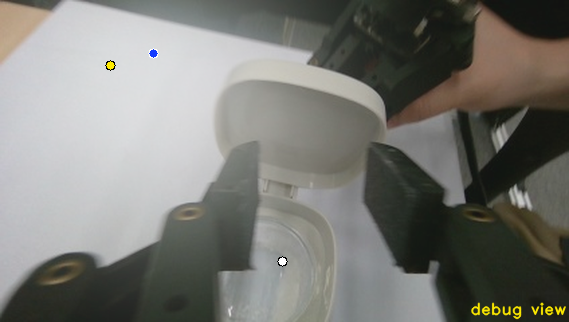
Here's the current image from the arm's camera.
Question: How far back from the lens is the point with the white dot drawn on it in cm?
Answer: 24.5 cm

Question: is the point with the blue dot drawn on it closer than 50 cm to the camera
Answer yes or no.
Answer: yes

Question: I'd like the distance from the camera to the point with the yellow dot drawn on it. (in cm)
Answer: 31.9 cm

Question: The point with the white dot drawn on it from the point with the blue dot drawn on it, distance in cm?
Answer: 27.4 cm

